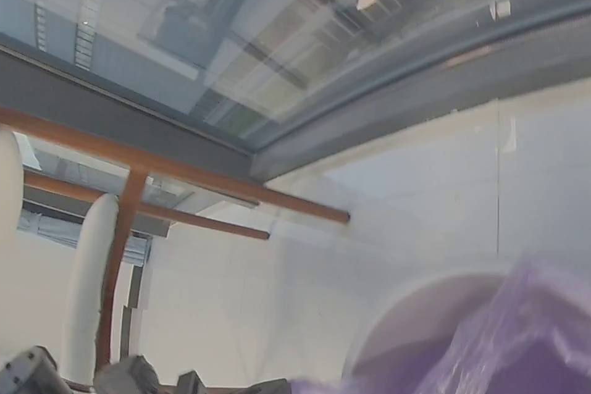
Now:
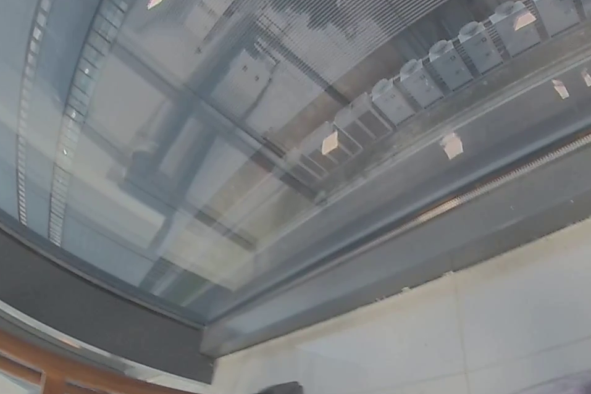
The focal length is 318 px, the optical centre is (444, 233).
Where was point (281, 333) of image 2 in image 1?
[331, 153]
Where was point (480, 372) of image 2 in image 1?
[510, 182]
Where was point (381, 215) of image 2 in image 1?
[438, 47]
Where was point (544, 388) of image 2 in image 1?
[561, 198]
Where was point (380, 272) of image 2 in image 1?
[433, 94]
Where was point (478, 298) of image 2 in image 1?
[516, 124]
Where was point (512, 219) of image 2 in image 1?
[556, 58]
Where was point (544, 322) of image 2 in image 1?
[569, 147]
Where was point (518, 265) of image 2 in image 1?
[555, 100]
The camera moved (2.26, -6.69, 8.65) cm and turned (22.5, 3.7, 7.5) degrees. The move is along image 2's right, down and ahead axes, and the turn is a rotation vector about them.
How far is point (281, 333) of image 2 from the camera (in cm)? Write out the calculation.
Match in image 1: (331, 153)
Lens distortion: too large to triangulate
Depth ≈ 54.7 cm
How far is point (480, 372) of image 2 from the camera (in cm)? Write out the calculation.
Match in image 1: (510, 182)
Lens distortion: too large to triangulate
Depth ≈ 34.2 cm
